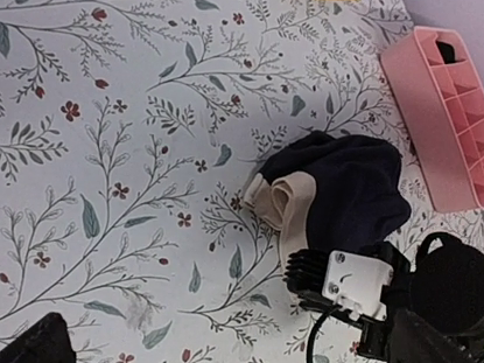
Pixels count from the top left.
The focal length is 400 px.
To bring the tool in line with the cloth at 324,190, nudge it right.
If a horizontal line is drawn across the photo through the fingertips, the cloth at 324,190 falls above it.
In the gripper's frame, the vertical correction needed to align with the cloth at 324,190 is 13.6 cm down.
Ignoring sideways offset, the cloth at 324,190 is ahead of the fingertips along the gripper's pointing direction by 27.9 cm.
